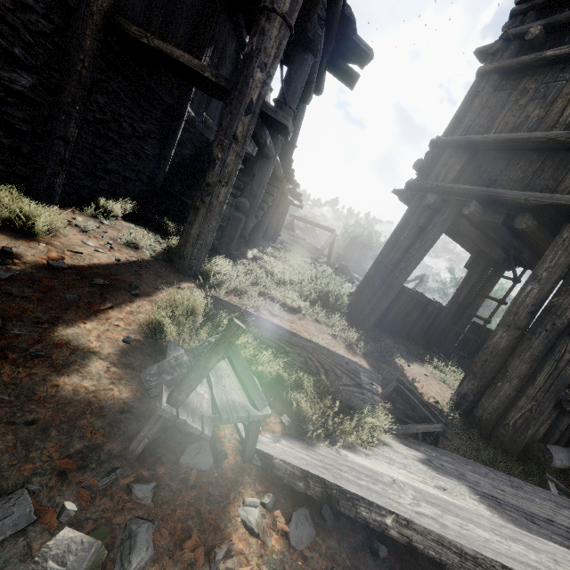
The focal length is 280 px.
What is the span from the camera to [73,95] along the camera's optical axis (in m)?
3.59

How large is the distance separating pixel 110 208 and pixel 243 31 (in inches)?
231

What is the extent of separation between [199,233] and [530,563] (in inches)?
151

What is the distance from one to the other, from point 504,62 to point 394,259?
3.67 meters

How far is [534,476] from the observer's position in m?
2.86

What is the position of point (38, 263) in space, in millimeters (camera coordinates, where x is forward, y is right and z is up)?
(2441, -2110, 187)

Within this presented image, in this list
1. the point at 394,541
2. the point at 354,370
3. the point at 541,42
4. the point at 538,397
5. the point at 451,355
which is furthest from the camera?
the point at 451,355

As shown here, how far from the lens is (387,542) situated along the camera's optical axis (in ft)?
4.86

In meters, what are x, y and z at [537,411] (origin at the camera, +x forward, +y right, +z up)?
(3.15, 2.79, -1.39)

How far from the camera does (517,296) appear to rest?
3621 millimetres

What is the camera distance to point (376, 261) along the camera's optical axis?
5.77 metres

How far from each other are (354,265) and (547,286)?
123ft

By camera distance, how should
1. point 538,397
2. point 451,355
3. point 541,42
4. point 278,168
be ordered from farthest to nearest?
point 451,355 > point 278,168 > point 541,42 > point 538,397

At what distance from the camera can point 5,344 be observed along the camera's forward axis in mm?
1531

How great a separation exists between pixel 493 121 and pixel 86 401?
6.54 meters

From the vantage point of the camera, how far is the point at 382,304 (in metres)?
5.32

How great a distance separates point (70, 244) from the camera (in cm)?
310

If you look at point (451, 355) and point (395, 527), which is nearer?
point (395, 527)

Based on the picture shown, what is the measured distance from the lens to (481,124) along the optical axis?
493 cm

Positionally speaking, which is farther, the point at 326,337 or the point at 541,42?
the point at 541,42

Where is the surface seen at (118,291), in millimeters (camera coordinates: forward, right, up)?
(2623, -1529, -61)

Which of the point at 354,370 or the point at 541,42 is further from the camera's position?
the point at 541,42

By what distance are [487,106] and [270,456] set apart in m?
6.38
